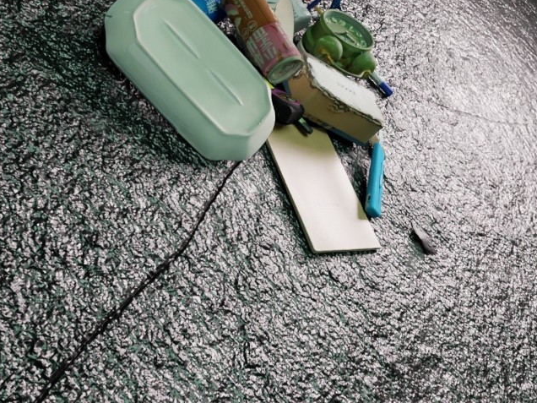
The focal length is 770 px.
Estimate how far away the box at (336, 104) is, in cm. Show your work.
Edge pixels: (291, 78), (380, 130)
Actual span ≈ 16.0 cm
Span in pixels = √((380 - 291)² + (130 - 78)²) = 103 px
Depth = focal length · actual span / span in pixels = 770 · 16.0 / 103 = 119.6 cm
